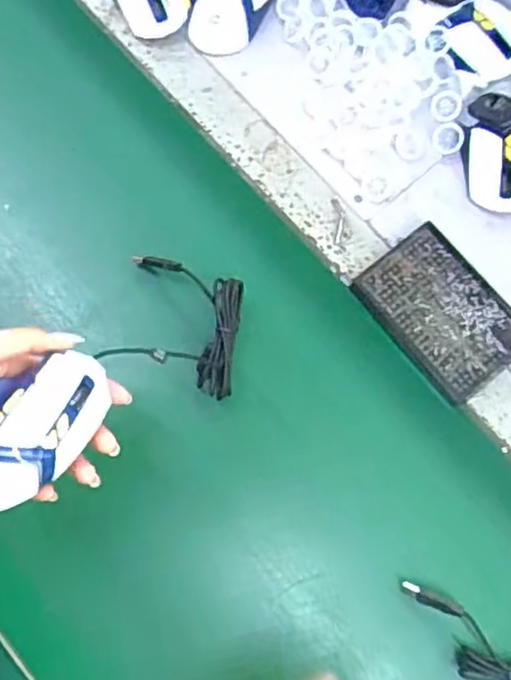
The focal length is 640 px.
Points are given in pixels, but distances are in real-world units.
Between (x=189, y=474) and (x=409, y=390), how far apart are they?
19.9 cm

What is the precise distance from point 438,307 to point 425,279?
0.03 metres

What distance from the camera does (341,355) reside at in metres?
0.55

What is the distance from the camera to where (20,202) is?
0.59 meters

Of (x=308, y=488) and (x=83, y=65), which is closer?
(x=308, y=488)

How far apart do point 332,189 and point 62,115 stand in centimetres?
27.6

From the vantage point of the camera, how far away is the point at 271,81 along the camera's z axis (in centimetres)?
60.6

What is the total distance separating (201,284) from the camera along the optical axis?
1.811 ft

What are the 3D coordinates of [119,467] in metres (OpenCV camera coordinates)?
(-0.115, 0.108, 0.541)

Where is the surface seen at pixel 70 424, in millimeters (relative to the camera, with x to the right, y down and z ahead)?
(-118, 54, 407)

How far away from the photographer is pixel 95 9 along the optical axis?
0.62m

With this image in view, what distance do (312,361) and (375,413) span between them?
68 mm

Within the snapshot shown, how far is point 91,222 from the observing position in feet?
1.90

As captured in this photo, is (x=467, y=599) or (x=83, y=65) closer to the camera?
(x=467, y=599)

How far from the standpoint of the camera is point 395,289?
554mm

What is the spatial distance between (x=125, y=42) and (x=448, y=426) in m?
0.47

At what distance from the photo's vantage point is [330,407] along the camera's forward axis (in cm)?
54.6

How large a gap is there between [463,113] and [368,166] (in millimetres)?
102

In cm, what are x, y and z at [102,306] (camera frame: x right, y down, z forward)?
(-13.6, -2.9, 56.6)

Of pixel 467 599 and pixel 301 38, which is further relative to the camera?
pixel 301 38

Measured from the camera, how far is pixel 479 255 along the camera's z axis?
1.937 feet
